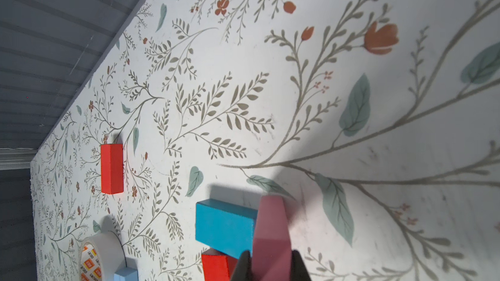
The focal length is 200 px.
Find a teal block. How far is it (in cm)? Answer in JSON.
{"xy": [224, 220], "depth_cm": 14.6}
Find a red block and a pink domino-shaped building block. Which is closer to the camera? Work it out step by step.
Red block: at (111, 150), depth ≈ 25.7 cm
Pink domino-shaped building block: at (272, 243), depth ≈ 8.2 cm
Depths: 8.2 < 25.7
Answer: pink domino-shaped building block
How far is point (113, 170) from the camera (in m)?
0.258
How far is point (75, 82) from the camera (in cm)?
40.0
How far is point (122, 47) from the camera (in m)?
0.265
